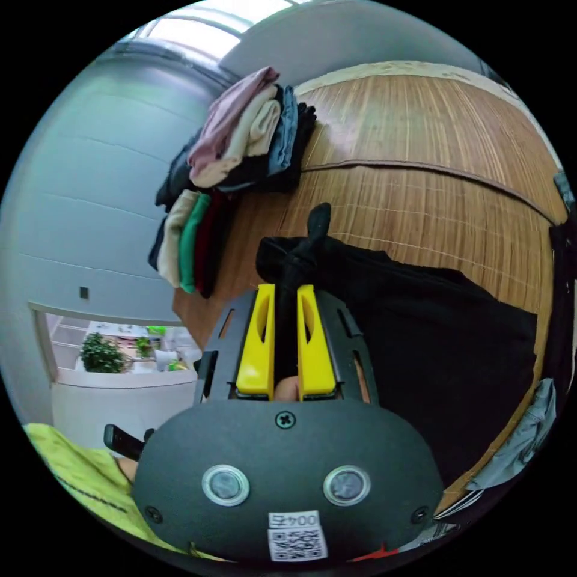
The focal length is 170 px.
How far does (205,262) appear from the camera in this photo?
498mm

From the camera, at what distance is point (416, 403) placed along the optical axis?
163 millimetres

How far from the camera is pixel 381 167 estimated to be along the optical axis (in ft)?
0.76

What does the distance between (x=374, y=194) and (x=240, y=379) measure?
12.66 inches

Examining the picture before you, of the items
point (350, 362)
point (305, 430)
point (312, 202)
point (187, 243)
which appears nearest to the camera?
point (305, 430)

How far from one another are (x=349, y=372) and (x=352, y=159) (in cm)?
38.3

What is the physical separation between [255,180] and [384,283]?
1.143 feet

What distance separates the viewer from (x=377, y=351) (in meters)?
0.21

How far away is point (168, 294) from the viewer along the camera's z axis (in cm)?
123.6

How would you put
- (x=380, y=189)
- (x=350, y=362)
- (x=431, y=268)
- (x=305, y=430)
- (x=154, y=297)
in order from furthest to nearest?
1. (x=154, y=297)
2. (x=380, y=189)
3. (x=431, y=268)
4. (x=350, y=362)
5. (x=305, y=430)

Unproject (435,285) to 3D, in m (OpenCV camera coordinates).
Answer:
(0.192, -0.009, 0.170)

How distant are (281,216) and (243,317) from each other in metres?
0.35

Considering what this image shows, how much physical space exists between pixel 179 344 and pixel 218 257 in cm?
277.1

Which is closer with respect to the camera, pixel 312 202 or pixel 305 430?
pixel 305 430

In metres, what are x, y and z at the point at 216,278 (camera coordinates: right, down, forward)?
(-0.254, -0.047, 0.543)

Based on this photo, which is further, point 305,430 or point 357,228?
point 357,228

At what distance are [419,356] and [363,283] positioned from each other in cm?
12.8

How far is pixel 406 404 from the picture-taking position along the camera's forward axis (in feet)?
0.57

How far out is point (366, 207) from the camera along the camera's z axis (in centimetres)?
25.1

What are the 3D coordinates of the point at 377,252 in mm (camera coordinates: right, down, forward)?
(135, -61, 231)

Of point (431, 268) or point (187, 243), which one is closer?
point (431, 268)

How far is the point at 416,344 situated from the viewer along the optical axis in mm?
176

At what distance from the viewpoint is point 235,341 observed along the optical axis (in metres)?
0.07
